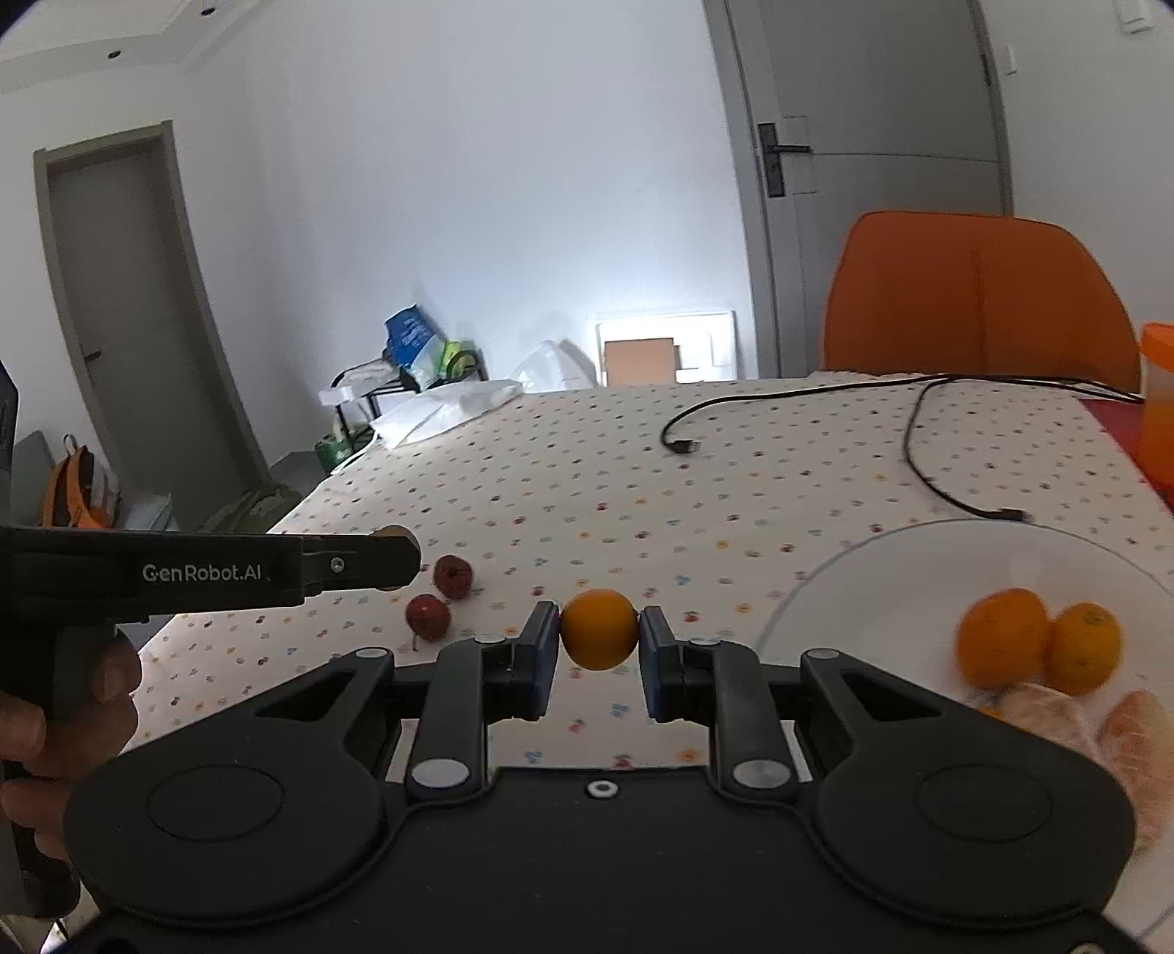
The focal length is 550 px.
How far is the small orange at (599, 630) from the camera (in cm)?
13.6
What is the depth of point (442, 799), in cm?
5.2
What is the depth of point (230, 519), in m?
2.23
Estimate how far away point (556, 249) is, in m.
1.71
